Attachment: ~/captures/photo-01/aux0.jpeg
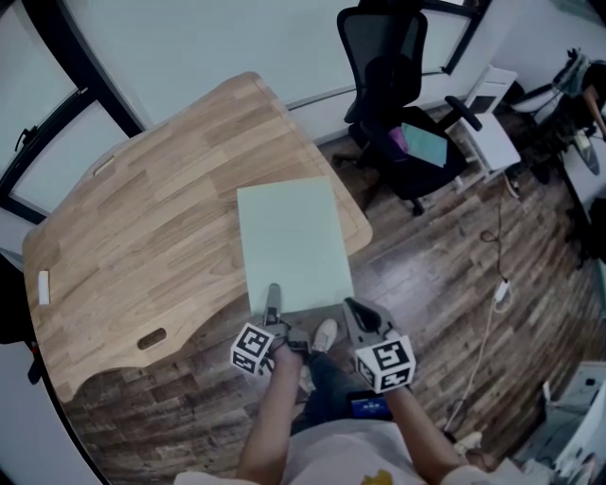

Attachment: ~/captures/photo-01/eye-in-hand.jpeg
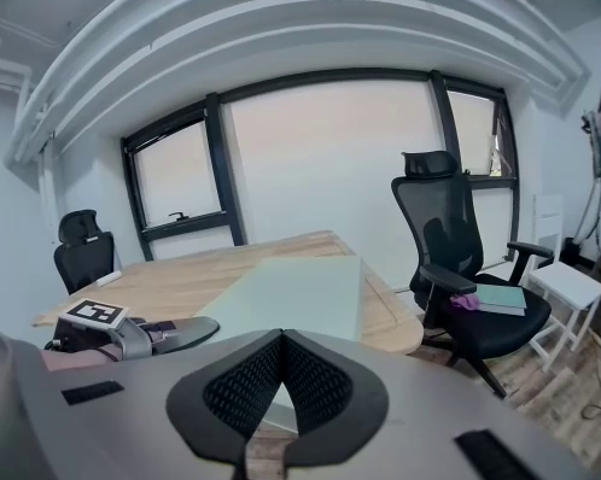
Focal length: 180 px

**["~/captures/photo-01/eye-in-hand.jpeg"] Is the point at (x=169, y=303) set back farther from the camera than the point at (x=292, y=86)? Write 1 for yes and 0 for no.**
0

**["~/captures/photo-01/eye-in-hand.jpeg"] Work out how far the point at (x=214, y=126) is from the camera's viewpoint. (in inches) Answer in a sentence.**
From the look of it, the point at (x=214, y=126) is 38.1 inches from the camera.

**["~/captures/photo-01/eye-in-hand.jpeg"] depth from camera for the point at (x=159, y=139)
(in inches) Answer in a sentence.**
The estimated depth of the point at (x=159, y=139) from the camera is 39.7 inches.

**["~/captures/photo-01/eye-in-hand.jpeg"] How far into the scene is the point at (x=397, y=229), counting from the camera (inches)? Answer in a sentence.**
From where the picture was taken, the point at (x=397, y=229) is about 47.4 inches away.

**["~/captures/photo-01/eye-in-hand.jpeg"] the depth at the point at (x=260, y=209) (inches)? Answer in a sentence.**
The point at (x=260, y=209) appears at a camera distance of 46.5 inches.

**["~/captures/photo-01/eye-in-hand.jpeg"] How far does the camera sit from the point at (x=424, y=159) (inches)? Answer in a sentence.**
The range from the camera to the point at (x=424, y=159) is 31.8 inches.

